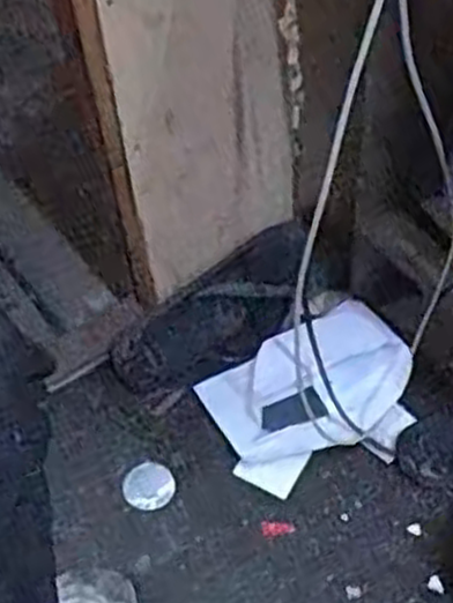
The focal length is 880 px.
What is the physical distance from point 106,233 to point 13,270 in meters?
0.124

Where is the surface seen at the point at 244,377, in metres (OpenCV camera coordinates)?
(0.019, 0.078, 0.905)

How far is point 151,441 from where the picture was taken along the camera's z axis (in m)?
0.873

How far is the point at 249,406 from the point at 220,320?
0.304 feet

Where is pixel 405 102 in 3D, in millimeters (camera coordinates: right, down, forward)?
(147, -162, 732)

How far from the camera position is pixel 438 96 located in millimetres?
781

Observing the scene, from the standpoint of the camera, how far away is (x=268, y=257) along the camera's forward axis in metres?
0.865

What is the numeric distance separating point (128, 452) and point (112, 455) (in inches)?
0.62

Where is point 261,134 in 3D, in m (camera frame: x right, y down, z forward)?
(0.033, -0.150, 0.824)

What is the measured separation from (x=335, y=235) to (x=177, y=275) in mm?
174

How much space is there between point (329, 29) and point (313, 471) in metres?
0.402

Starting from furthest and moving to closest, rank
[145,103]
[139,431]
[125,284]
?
[125,284] → [139,431] → [145,103]

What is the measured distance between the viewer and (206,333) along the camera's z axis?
2.968 ft

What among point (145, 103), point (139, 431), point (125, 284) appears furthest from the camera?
point (125, 284)

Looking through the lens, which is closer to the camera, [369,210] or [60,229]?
[369,210]

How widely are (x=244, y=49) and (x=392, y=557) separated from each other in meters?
0.469

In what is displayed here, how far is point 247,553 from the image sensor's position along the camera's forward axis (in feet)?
2.641

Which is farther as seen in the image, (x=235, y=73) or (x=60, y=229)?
(x=60, y=229)

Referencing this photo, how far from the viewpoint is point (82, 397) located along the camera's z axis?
902 mm

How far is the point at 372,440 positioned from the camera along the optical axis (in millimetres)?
855

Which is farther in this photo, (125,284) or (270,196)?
(125,284)

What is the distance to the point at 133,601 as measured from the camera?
0.762 meters

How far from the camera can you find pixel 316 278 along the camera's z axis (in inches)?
36.59
